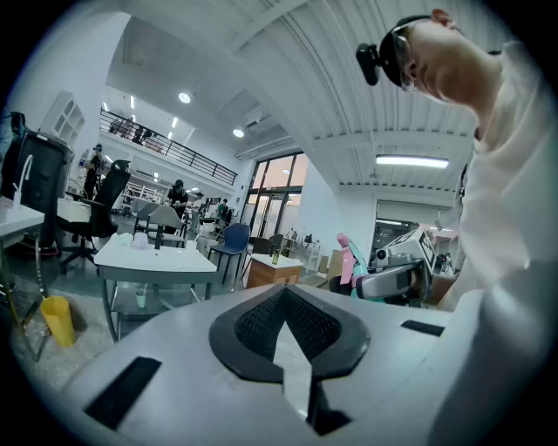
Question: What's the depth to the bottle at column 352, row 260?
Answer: I'd say 169 millimetres.

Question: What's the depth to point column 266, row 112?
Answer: I'd say 4301 millimetres.

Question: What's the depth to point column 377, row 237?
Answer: I'd say 2952 millimetres.

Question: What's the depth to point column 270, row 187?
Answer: I'd say 5770 millimetres.

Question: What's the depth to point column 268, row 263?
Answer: I'd say 1377 millimetres.

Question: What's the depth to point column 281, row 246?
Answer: I'd say 3492 millimetres.

